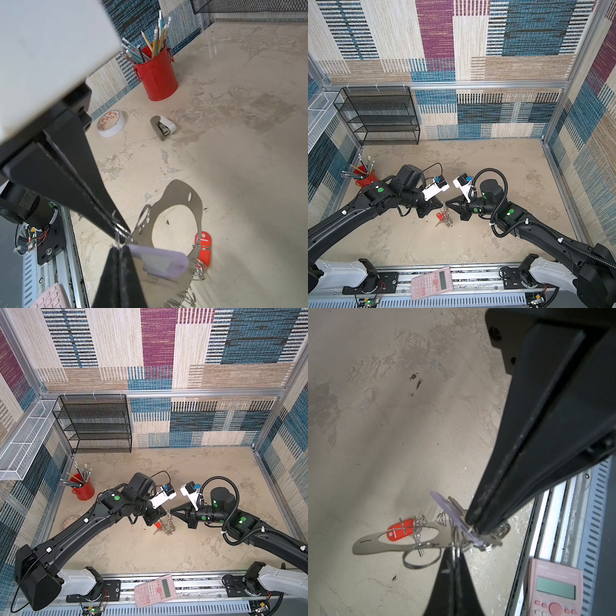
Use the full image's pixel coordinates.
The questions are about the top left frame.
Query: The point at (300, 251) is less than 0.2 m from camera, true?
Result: No
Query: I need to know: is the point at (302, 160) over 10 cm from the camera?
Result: Yes
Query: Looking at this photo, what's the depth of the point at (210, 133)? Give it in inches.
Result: About 16.3 in
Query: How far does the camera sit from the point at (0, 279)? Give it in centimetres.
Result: About 37.3 cm
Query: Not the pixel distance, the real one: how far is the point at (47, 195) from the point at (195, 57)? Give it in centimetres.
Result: About 62.6 cm
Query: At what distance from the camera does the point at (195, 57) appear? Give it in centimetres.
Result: About 60.8 cm
